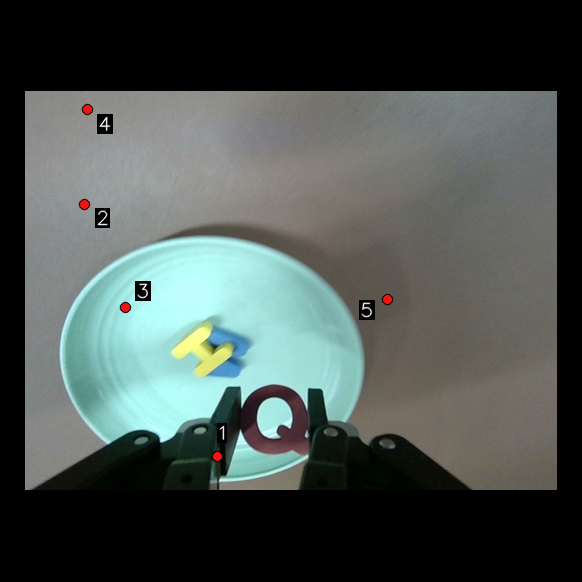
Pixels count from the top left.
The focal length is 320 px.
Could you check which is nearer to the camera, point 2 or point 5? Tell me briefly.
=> Point 2, by the look of it.
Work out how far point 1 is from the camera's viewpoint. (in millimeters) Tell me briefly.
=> Around 110 millimeters.
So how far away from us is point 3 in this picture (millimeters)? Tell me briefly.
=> Around 212 millimeters.
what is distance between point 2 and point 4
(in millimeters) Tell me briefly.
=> roughly 52 millimeters
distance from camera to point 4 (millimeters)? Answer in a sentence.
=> The camera is 174 millimeters from point 4.
